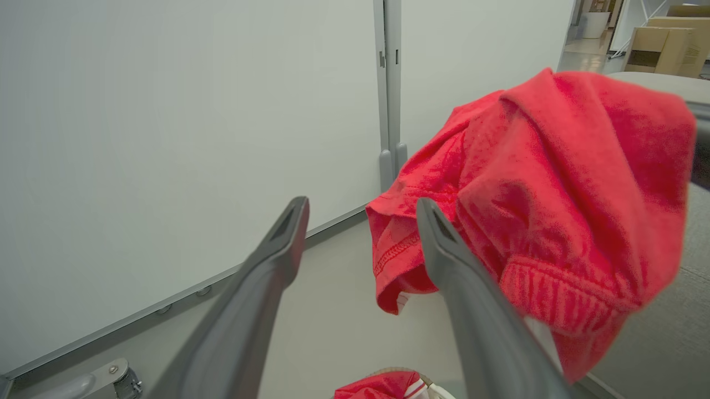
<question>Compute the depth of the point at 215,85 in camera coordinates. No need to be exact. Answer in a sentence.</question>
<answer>Relative to the camera, the point at 215,85 sits at a depth of 48cm.</answer>
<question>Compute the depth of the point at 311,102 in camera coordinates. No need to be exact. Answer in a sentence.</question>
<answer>Relative to the camera, the point at 311,102 sits at a depth of 60cm.</answer>
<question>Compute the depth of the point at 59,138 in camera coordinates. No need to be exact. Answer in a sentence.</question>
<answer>Relative to the camera, the point at 59,138 sits at a depth of 39cm.</answer>
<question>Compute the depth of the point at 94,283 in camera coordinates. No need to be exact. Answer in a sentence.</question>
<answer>Relative to the camera, the point at 94,283 sits at a depth of 49cm.</answer>
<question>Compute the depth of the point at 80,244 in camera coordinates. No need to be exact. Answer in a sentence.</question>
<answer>Relative to the camera, the point at 80,244 sits at a depth of 46cm.</answer>
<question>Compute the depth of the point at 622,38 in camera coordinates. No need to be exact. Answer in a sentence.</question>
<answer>Relative to the camera, the point at 622,38 sits at a depth of 261cm.</answer>
